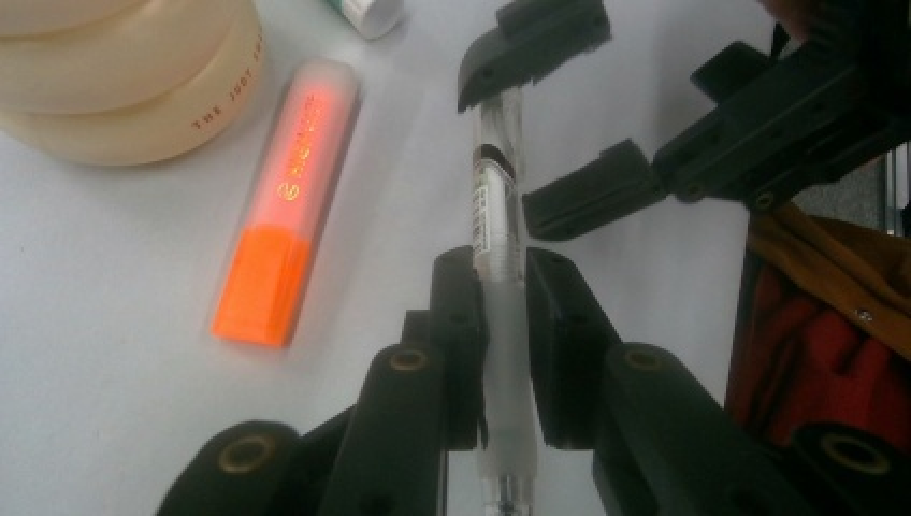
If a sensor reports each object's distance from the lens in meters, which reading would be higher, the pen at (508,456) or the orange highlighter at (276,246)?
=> the orange highlighter
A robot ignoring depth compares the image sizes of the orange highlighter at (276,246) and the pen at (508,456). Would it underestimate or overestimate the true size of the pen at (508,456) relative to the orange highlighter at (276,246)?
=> overestimate
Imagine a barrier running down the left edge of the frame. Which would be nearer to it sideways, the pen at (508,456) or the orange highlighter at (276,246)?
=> the orange highlighter
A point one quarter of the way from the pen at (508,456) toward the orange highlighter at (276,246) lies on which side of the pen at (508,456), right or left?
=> left
